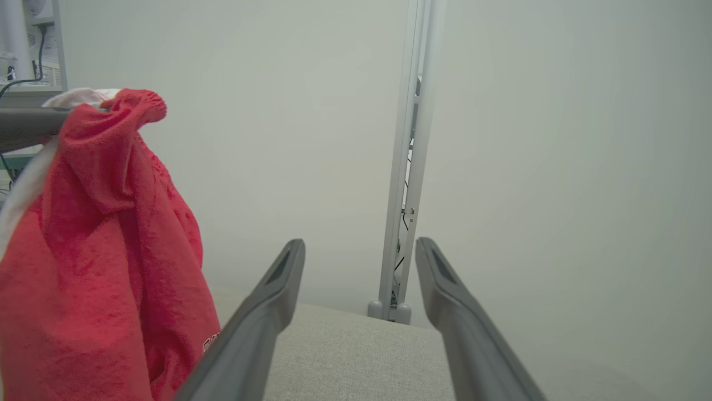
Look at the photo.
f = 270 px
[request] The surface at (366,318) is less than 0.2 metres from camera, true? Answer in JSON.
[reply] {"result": false}
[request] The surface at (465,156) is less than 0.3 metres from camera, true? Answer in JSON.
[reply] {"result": false}
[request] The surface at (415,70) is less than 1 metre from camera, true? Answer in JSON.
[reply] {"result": true}
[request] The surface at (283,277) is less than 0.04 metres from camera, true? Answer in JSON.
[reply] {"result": false}
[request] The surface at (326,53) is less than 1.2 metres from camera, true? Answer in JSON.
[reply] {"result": true}
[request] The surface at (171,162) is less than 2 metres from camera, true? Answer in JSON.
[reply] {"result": true}
